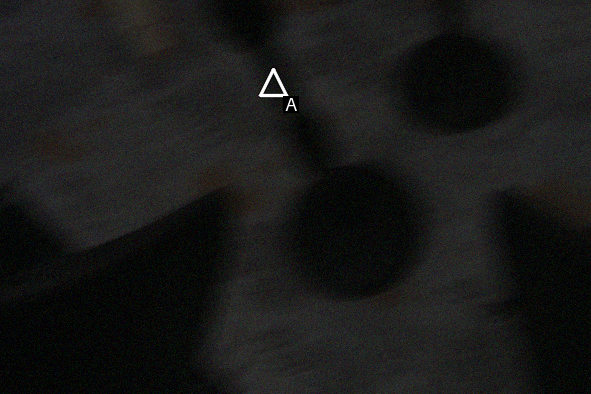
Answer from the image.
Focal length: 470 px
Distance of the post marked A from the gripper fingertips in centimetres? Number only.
9.1
